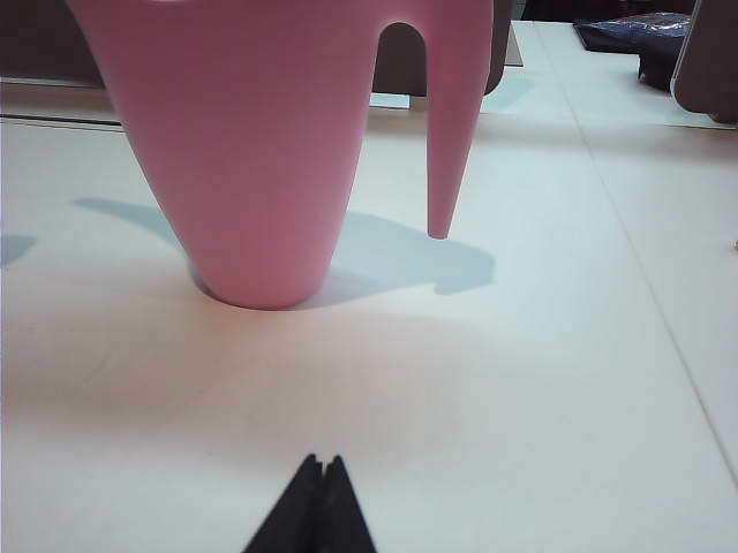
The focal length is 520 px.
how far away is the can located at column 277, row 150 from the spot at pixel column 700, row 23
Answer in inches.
Roughly 21.8 in
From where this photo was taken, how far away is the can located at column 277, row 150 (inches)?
Roughly 10.6 in
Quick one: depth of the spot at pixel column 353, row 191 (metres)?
Roughly 0.492 m
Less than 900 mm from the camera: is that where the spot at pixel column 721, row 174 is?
Yep
